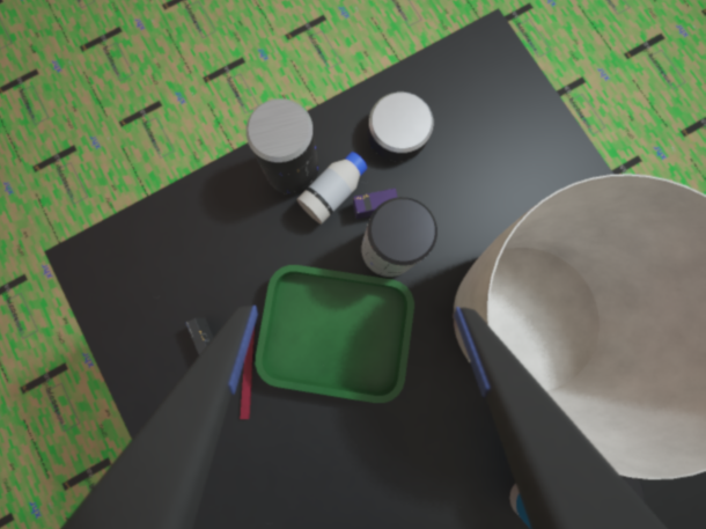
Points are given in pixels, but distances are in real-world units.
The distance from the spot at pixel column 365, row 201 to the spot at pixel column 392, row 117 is 11.9 cm.
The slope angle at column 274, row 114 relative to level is 0 degrees.
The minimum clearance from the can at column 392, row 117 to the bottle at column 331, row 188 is 3.3 cm.
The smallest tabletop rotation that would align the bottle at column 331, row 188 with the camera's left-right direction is 47 degrees.
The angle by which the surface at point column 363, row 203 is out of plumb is 90 degrees.
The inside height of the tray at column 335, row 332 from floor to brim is 2.5 cm.
